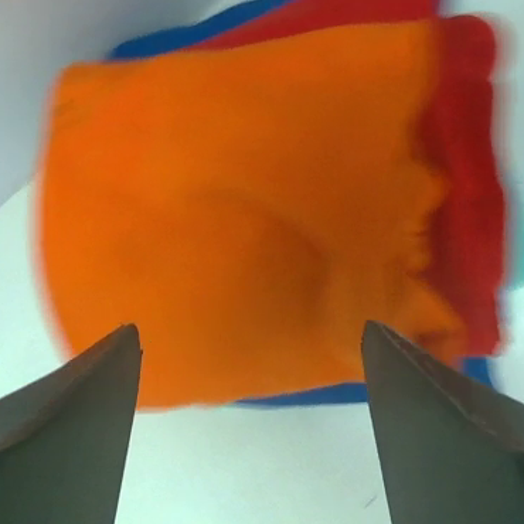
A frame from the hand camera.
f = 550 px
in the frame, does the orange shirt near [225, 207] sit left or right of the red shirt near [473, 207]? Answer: left
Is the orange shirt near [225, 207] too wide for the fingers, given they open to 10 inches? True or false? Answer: False
